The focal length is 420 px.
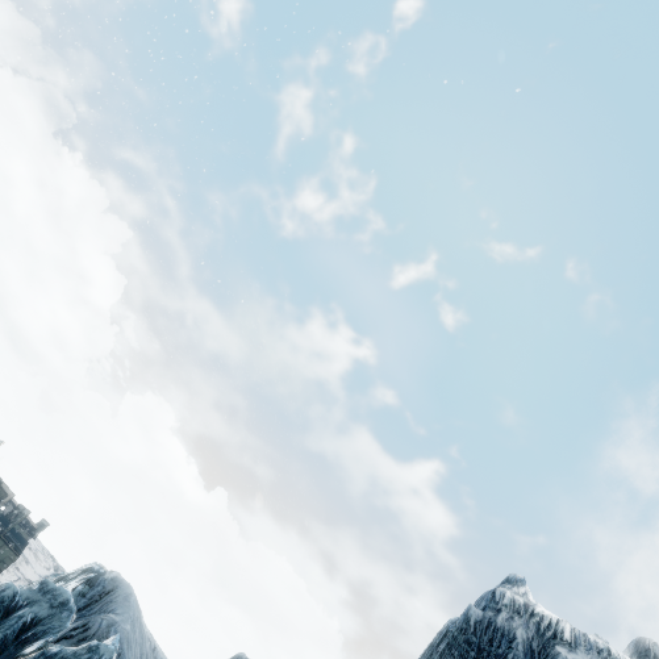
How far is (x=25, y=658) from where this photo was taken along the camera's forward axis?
570 cm

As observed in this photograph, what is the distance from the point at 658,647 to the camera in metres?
29.8

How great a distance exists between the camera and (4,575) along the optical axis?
1446 inches

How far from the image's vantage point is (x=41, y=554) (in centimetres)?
5181

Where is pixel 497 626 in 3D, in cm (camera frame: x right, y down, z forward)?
(804, 1444, 2062)

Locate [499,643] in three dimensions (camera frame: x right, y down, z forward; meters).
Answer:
(7.76, 14.61, 19.73)

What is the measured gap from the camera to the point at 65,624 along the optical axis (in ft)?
23.5

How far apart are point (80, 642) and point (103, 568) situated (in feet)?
10.9

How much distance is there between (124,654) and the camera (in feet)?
22.8

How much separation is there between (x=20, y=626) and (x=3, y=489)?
34.9 metres

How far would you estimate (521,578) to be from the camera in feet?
79.5

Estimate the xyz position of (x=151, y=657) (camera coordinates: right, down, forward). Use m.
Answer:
(-4.11, 7.52, 9.42)

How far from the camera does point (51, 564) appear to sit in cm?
5391

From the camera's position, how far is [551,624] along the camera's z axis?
69.7 feet
